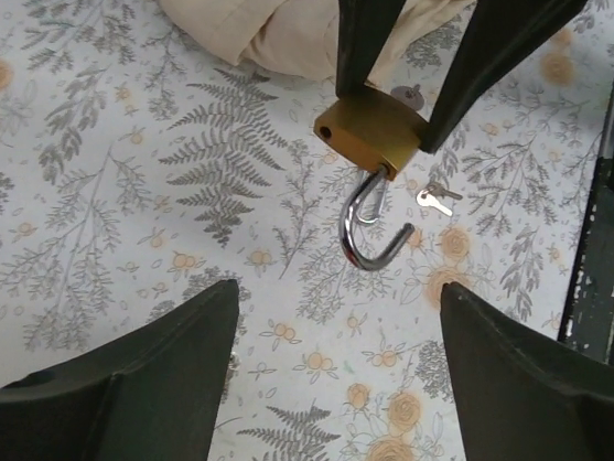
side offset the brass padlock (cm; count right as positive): 1.0
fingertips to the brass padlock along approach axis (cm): 6.2
